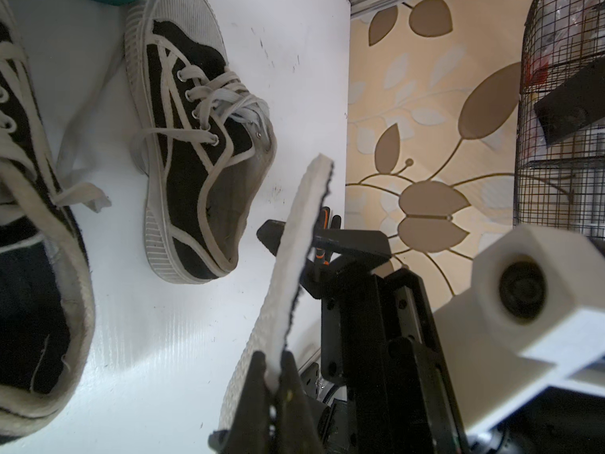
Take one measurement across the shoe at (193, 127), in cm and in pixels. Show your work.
Actual size ≈ 10.6 cm
Edge pixels: (136, 136), (268, 117)
Size in the image = √((268 - 136)² + (136 - 117)²) = 133 px
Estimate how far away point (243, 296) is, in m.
0.347
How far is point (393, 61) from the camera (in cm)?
61.3
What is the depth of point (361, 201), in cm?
67.8
